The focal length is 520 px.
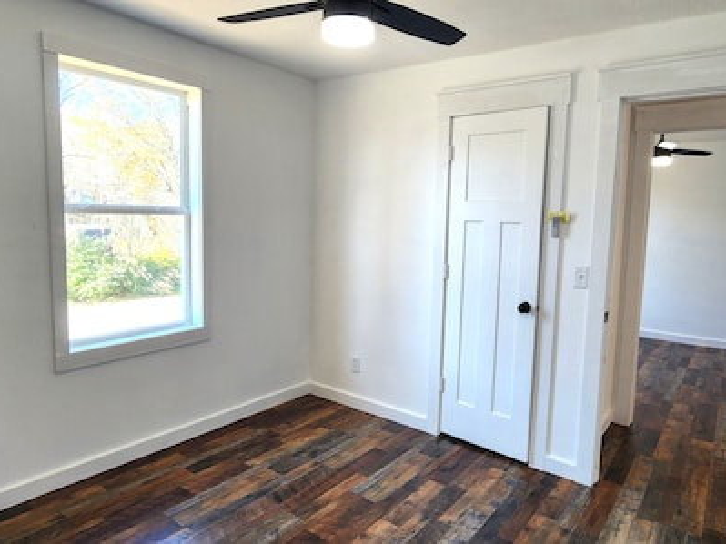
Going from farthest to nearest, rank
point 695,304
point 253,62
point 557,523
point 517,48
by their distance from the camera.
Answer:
point 695,304 → point 253,62 → point 517,48 → point 557,523

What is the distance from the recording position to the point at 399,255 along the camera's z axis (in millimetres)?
3518

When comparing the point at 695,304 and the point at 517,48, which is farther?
the point at 695,304

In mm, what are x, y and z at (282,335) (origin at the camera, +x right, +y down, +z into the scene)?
(-582, 470, 3848)

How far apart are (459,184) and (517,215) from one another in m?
0.44

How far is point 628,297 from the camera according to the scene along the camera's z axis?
3470 mm

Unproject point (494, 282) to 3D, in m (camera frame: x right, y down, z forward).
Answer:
(0.79, 0.07, 3.04)

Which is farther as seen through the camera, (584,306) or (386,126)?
(386,126)

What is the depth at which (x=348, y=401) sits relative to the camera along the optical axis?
3883 mm

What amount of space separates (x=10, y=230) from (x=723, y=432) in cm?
439

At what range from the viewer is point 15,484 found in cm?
255

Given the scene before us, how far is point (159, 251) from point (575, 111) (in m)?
2.49

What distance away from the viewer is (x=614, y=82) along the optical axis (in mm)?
2513

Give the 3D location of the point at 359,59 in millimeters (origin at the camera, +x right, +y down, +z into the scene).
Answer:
(-17, -1328, 3223)

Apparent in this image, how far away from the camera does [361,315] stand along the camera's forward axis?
3765mm

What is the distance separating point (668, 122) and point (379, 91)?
1919mm

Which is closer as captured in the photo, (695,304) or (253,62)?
(253,62)

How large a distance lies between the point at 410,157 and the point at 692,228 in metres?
4.42

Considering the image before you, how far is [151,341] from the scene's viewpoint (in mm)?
3030

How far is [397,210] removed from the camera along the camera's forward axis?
3.49 metres

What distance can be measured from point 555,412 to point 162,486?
2150mm

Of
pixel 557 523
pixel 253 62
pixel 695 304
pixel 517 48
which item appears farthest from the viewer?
pixel 695 304

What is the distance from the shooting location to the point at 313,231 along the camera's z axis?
3.97 meters
